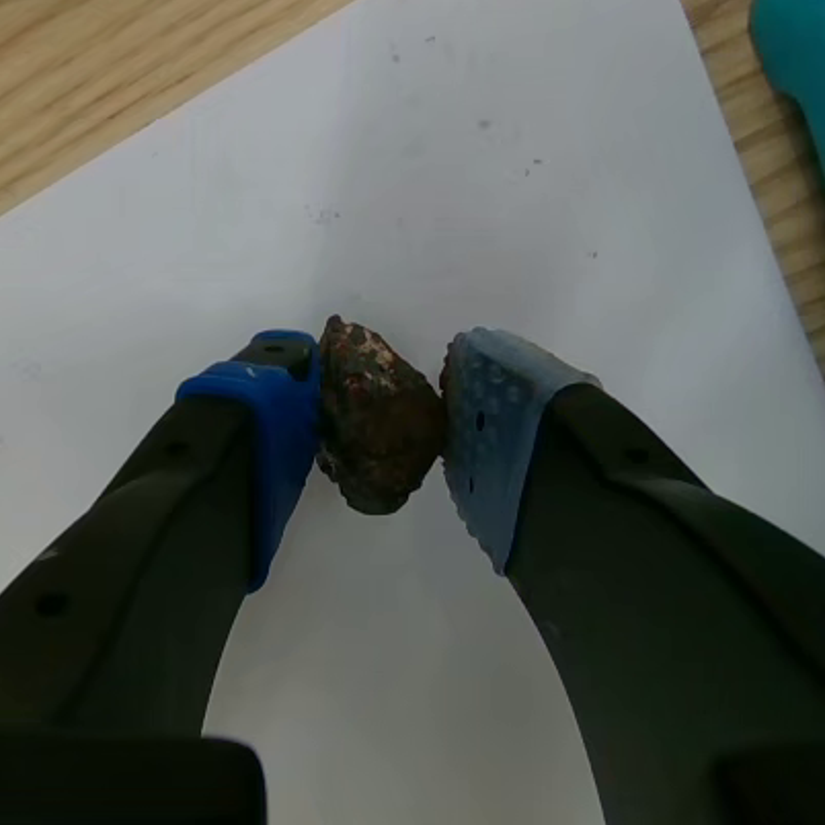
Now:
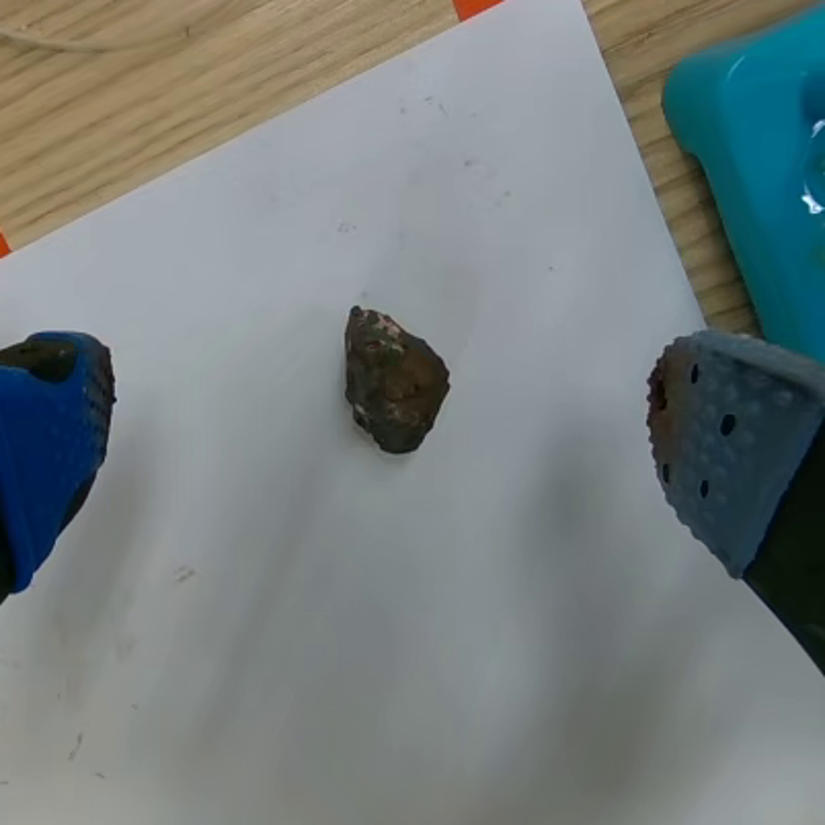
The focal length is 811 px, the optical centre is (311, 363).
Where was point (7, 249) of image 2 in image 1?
out of view
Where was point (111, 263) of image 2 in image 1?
[37, 276]
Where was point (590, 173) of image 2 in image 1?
[648, 127]
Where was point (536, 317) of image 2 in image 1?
[577, 316]
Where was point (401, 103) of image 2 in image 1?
[393, 48]
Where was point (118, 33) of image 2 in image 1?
out of view
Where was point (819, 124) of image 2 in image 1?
out of view
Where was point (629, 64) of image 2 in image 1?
out of view
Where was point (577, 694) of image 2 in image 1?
hidden
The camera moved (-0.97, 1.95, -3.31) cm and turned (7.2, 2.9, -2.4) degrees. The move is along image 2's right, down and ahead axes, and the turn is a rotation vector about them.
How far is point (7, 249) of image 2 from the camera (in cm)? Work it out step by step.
Same point in image 1: out of view, so can't triangulate
Depth by eye: about 15.5 cm
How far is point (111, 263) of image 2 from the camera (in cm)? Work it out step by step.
Same point in image 1: (37, 276)
Lens distortion: small
Without the rotation = (37, 276) rotated by (-7.2, -2.9, 2.4) degrees = (-6, 365)
Disparity in x = -6 - 111 = -117 px
Pixels from centre = -6 - 311 = -317 px
Depth = (focal length * move right - pixels from centre * move ahead) / disparity = (811 * (-0.97) - (-317) * (-3.31)) / (-117) = (-786.67 - 1049.27) / (-117) = -1835.94 / (-117) = 15.7 cm
